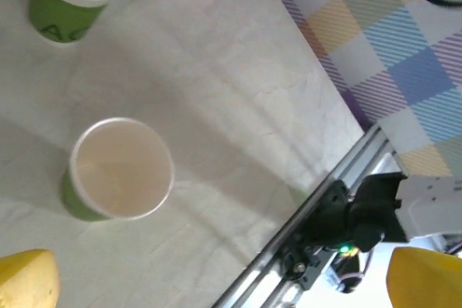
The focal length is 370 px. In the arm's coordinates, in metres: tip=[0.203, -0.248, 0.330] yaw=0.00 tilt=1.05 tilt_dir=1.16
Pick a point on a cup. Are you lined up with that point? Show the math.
Cup: pixel (119, 175)
Where the gripper would land if lowered straight down: (18, 299)
Offset right in the image ≈ 0.067 m
Offset up in the image ≈ 0.120 m
Image right, in the arm's axes = (cos(yaw), sin(yaw)) = (cos(0.00), sin(0.00)) = (1.000, 0.000)
Image up, in the arm's axes = (-sin(yaw), cos(yaw)) = (0.000, 1.000)
Move = offset right × image right + offset up × image up = 0.067 × (1.000, 0.000) + 0.120 × (0.000, 1.000) = (0.067, 0.120) m
Goal = tip + move = (0.203, -0.248) + (0.067, 0.120) = (0.270, -0.128) m
Length of the move = √(0.067² + 0.120²) = 0.137 m
Lined up (within 0.02 m)? 0.137 ≥ 0.02, so no
